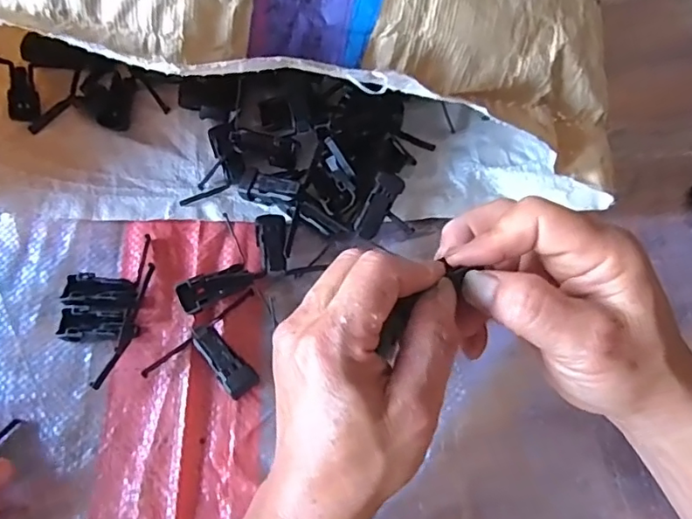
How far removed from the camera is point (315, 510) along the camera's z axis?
0.710ft

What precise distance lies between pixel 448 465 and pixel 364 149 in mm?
210

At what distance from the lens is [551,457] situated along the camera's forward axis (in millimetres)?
322

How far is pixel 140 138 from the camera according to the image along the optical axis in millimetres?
390

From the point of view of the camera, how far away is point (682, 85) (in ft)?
1.443

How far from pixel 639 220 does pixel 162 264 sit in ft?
1.084

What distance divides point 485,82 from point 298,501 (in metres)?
0.239

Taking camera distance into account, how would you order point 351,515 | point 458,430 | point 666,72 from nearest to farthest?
point 351,515 → point 458,430 → point 666,72

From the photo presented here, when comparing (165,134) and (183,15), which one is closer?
(183,15)

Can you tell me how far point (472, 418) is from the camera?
32.4cm

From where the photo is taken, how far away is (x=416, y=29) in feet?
0.941

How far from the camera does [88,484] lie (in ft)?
0.990

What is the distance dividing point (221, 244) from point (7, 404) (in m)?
0.163

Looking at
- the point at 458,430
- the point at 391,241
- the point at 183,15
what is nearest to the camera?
the point at 183,15

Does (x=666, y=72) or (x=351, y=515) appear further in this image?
(x=666, y=72)

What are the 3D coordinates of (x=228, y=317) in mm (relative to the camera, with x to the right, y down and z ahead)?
(-76, 37, 343)

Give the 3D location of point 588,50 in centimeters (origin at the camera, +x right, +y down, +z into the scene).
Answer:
(14.0, -12.1, 32.6)

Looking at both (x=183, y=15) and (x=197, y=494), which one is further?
(x=197, y=494)

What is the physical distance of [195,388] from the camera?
1.059 feet

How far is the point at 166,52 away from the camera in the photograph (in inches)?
10.04

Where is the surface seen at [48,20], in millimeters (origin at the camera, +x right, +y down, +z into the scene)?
(-146, -118, 255)

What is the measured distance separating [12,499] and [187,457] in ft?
0.330

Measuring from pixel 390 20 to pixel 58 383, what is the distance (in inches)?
11.26
